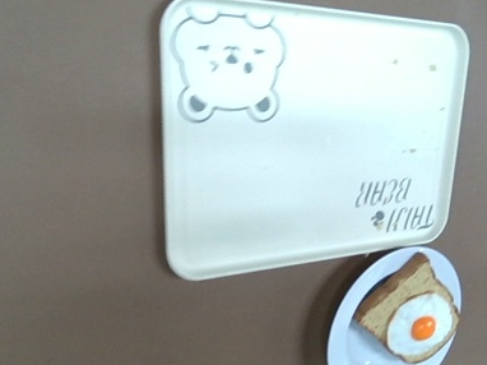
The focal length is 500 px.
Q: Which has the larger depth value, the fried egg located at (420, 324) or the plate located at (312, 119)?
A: The fried egg.
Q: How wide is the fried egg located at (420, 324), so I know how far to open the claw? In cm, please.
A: Around 9.3 centimeters.
